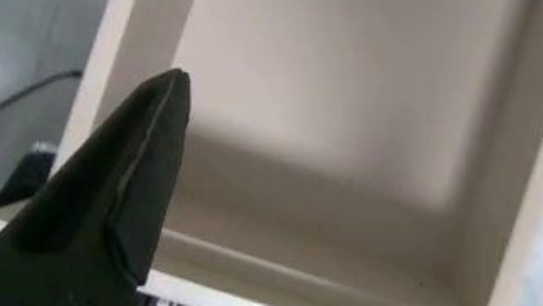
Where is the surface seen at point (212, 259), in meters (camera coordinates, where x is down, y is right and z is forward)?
(0.077, -0.041, 0.418)

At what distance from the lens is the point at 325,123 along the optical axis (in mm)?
534

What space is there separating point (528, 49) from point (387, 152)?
16.3 cm

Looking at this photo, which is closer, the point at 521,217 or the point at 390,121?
the point at 521,217

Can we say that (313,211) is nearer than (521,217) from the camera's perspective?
No

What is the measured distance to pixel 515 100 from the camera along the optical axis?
0.446m

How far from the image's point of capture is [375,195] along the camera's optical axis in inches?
21.13

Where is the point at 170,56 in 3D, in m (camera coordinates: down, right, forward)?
(-0.091, -0.092, 0.527)

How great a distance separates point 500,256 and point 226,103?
0.290m

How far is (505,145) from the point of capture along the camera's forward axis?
445 mm

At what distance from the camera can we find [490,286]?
1.320ft

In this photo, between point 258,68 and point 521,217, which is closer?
point 521,217

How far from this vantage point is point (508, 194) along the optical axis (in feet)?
1.338

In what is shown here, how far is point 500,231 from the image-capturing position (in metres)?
0.408

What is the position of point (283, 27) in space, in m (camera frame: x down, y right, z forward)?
(-0.120, 0.012, 0.523)

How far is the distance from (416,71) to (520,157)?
144 millimetres

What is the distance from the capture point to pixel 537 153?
366mm

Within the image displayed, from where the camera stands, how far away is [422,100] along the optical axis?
510 mm

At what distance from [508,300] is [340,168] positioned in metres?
0.203

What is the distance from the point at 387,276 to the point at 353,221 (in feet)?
0.248

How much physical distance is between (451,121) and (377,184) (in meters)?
0.094
